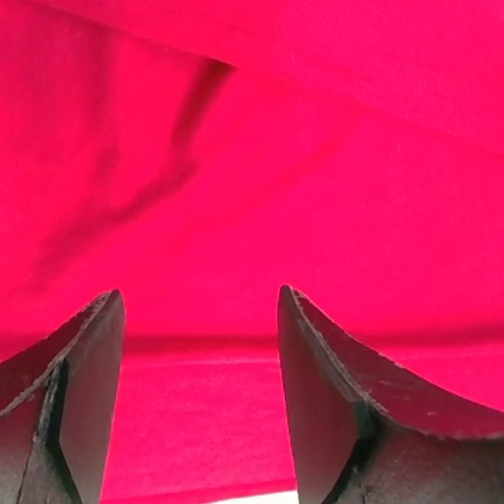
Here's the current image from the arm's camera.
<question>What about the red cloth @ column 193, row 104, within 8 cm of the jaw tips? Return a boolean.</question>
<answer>false</answer>
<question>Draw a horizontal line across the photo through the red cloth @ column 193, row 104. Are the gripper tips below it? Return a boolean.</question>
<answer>true</answer>
